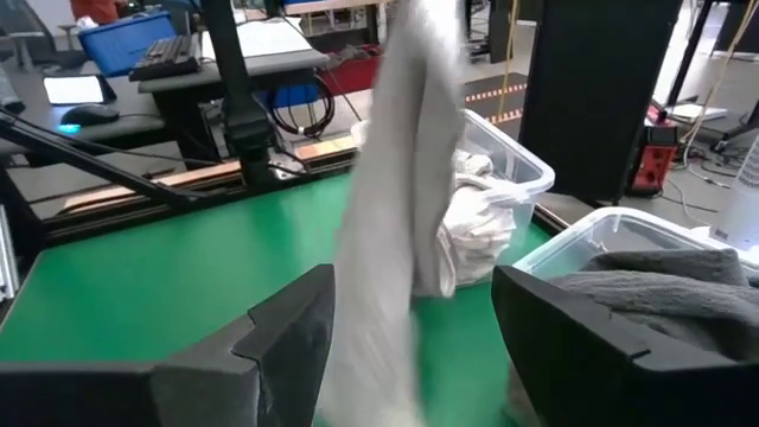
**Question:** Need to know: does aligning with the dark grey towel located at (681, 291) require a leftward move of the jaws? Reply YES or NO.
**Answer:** NO

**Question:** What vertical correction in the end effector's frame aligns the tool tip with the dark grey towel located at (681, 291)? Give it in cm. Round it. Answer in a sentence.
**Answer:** The gripper should go 8 cm down.

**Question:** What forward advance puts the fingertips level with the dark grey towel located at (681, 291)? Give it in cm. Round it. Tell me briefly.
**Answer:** About 12 cm.

